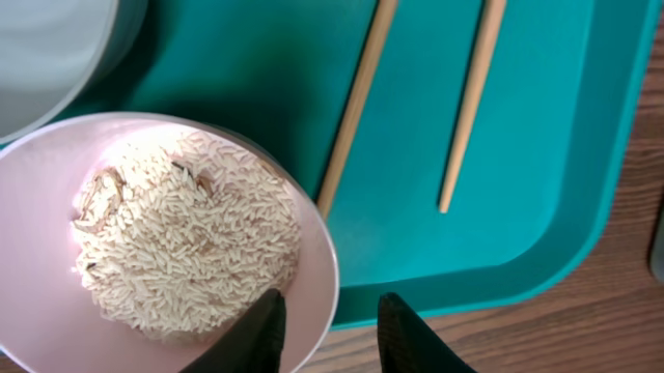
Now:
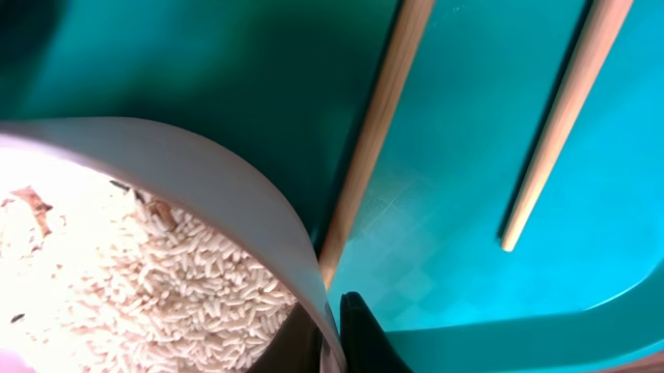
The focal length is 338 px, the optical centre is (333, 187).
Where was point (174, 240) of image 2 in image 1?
[211, 204]
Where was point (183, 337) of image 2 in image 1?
[213, 276]
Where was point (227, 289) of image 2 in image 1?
[246, 240]
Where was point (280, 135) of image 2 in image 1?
[288, 129]
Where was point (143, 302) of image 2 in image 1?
[187, 249]
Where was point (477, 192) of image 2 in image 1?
[419, 169]
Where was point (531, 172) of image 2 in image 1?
[452, 155]
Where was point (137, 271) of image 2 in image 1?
[184, 227]
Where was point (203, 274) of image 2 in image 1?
[229, 229]
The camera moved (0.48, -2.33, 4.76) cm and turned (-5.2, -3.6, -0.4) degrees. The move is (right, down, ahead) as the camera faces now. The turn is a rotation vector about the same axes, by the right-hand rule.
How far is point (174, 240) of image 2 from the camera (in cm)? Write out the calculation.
Match in image 1: (211, 204)
Lens distortion: small
Without the rotation = (211, 204) rotated by (5.2, 3.6, 0.4) degrees = (235, 172)
Disparity in y = 172 - 240 = -68 px
Pixels from centre = 172 - 187 = -15 px
Depth = (focal length × move down - pixels from centre × move ahead) / disparity = (338 × (-2.33) - (-15) × 4.76) / (-68) = (-787.54 - (-71.4)) / (-68) = -716.14 / (-68) = 10.5 cm
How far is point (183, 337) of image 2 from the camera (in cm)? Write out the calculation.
Match in image 1: (213, 276)
Lens distortion: small
Without the rotation = (213, 276) rotated by (5.2, 3.6, 0.4) degrees = (238, 242)
Disparity in y = 242 - 337 = -95 px
Pixels from centre = 242 - 187 = 55 px
Depth = (focal length × move down - pixels from centre × move ahead) / disparity = (338 × (-2.33) - 55 × 4.76) / (-95) = (-787.54 - 261.8) / (-95) = -1049.34 / (-95) = 11.0 cm
